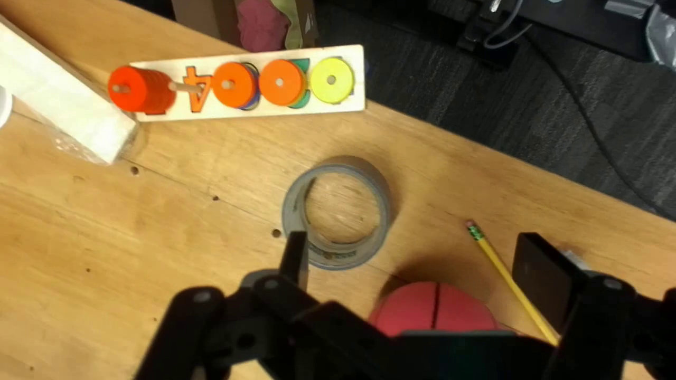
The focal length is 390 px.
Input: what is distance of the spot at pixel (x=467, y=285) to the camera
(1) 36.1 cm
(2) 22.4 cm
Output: 1
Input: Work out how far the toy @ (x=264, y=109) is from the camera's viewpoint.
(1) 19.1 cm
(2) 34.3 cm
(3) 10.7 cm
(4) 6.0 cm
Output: 2
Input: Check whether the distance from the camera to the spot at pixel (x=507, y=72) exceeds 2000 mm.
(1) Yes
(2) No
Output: 2
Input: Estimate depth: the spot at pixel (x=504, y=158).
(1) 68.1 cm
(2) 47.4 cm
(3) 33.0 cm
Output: 3
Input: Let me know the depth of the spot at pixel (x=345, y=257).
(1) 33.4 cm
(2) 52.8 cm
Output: 1
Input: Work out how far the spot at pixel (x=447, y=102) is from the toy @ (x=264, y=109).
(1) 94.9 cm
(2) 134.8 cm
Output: 1
